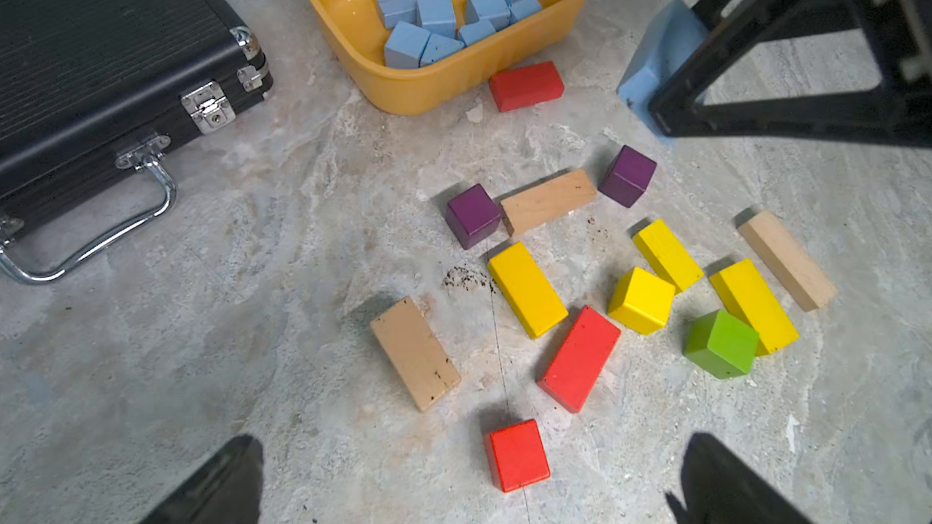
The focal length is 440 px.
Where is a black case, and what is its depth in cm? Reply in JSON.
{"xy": [35, 39], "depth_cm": 29.1}
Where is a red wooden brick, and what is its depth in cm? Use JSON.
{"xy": [573, 372], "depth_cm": 28.6}
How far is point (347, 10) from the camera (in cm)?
41.2
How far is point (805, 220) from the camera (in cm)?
37.3
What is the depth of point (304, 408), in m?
0.28
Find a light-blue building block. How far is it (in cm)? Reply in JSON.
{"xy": [407, 41], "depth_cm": 36.8}
